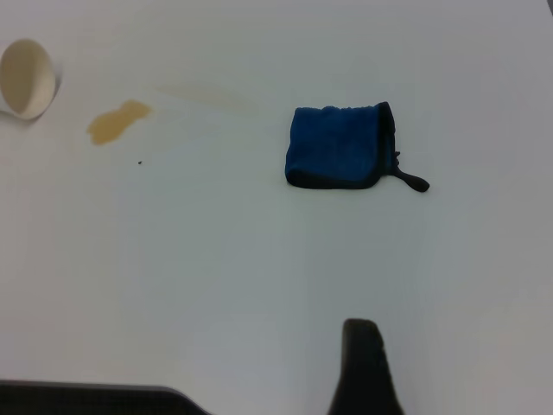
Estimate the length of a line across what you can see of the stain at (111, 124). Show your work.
True span ≈ 7.4 cm
Edges: (92, 135), (147, 106)
Apparent span = sqrt((147 - 92)^2 + (135 - 106)^2) = 62 px
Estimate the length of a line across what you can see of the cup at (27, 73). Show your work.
True span ≈ 9.5 cm
Edges: (27, 39), (27, 118)
Apparent span = 118 - 39 = 79 px
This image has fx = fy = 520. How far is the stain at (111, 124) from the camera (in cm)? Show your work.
Distance from the camera = focal length * true span / apparent span = 520 * 7.4 / 62 = 62.1 cm
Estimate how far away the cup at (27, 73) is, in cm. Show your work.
Distance from the camera = focal length * true span / apparent span = 520 * 9.5 / 79 = 62.5 cm
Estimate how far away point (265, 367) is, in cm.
46.8
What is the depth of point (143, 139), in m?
0.61
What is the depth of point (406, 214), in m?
0.55
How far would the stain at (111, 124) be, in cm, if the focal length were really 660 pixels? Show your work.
Distance from the camera = focal length * true span / apparent span = 660 * 7.4 / 62 = 78.8 cm
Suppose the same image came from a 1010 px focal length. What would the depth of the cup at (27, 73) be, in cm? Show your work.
Distance from the camera = focal length * true span / apparent span = 1010 * 9.5 / 79 = 121.5 cm
